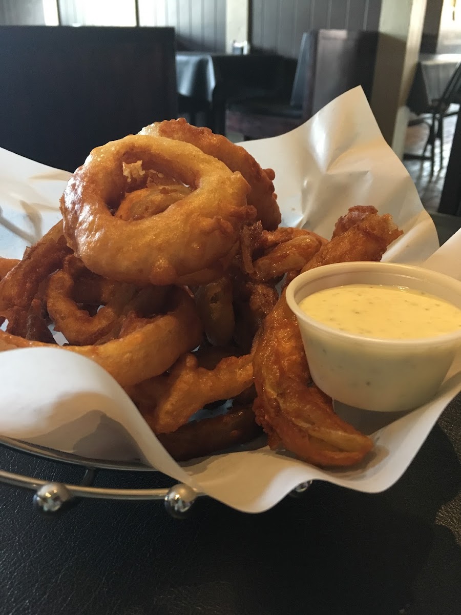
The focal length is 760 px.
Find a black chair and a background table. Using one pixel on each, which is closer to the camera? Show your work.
Black chair: pixel (310, 82), depth ≈ 395.8 cm
Background table: pixel (227, 80), depth ≈ 446.0 cm
Depths: 395.8 < 446.0
Closer: black chair
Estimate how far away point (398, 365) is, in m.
1.79
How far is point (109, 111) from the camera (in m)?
2.77
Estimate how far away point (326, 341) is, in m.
1.82
